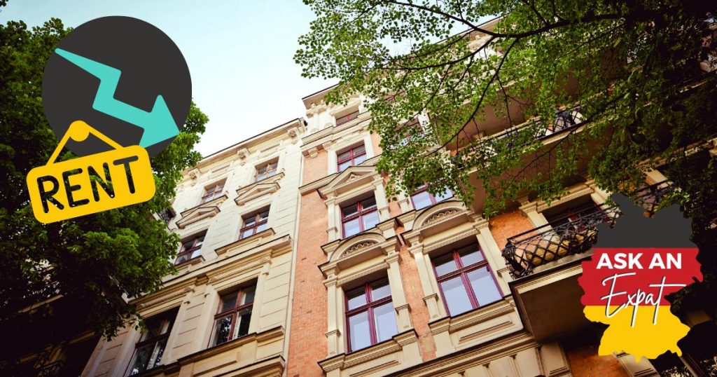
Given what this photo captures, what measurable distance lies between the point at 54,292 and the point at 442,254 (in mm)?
9069

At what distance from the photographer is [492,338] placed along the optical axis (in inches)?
275

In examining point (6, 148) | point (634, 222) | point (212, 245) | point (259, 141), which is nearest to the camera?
point (634, 222)

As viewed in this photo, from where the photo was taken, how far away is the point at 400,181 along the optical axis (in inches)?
469

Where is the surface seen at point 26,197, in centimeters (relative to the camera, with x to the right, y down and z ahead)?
(-727, 19, 865)

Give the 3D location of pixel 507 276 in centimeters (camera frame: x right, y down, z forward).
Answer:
(300, 176, 792)

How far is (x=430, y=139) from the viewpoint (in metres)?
8.52

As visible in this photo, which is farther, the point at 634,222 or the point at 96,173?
the point at 96,173

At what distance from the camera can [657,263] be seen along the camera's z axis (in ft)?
18.2

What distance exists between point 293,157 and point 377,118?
9.35m

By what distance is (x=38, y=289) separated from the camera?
28.5ft

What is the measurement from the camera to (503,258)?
8289 millimetres

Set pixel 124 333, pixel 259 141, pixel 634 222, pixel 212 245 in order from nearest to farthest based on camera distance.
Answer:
pixel 634 222 → pixel 124 333 → pixel 212 245 → pixel 259 141

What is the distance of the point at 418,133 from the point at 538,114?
7.80 ft

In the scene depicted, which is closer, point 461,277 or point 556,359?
point 556,359

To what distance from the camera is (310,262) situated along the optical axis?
1095 centimetres

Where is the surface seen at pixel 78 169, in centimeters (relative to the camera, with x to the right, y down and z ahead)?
(-606, -42, 855)

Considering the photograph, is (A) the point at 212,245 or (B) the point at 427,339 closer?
(B) the point at 427,339

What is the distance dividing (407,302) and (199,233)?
973 cm

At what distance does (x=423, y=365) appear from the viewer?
710 cm

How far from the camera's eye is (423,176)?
25.6 ft

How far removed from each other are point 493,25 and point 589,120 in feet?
40.0

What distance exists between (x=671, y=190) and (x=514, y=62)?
3409 millimetres
